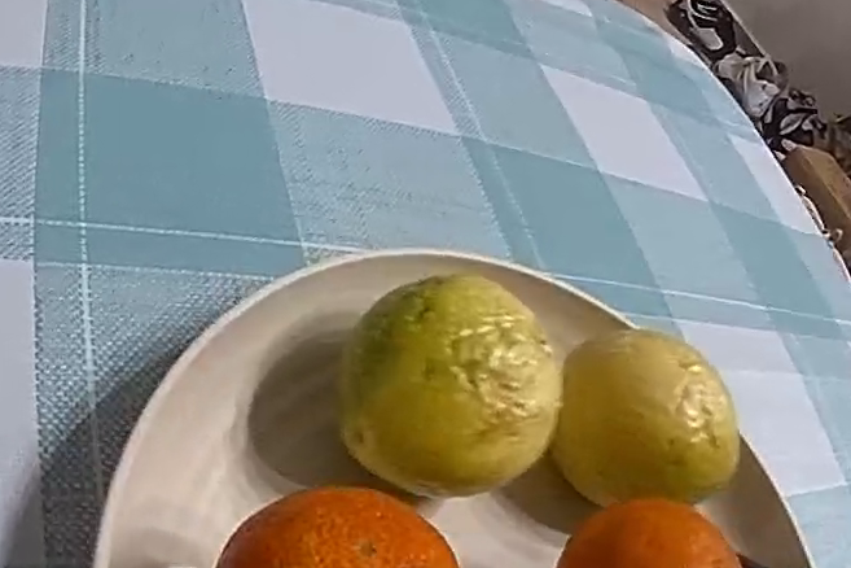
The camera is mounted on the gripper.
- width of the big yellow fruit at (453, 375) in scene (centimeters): 4.6
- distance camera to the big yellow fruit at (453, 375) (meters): 0.150
